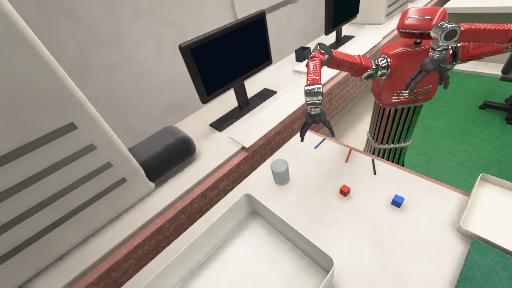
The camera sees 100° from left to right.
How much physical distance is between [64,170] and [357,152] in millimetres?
1560

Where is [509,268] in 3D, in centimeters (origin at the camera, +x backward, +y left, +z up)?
(-75.3, -88.9, -43.7)

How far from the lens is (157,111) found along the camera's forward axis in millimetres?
2717

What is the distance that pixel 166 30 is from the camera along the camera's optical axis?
2.439 meters

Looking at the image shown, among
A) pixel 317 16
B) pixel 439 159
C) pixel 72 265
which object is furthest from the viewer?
pixel 317 16

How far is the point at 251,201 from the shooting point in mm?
1072

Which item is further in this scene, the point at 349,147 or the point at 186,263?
the point at 349,147

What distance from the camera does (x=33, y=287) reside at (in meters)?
1.064

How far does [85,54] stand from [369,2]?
330.7 centimetres

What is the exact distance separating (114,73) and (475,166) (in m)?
3.637

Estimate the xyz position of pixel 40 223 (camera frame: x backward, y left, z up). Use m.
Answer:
(-1.029, 1.032, -0.381)

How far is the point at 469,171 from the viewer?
1.945 meters

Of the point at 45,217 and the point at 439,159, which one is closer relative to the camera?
the point at 45,217

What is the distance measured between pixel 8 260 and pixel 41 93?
0.809 meters

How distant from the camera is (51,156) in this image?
0.961m

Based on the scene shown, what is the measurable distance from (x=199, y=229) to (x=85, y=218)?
626mm

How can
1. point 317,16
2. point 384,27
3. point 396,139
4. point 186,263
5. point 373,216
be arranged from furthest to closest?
1. point 317,16
2. point 384,27
3. point 396,139
4. point 373,216
5. point 186,263

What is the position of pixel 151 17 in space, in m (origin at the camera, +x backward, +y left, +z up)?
(-2.293, 1.116, 1.351)

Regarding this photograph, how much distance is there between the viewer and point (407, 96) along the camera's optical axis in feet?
4.158

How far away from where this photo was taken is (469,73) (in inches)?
119.36

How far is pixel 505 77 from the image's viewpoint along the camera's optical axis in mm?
2094

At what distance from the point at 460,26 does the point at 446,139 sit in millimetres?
1933
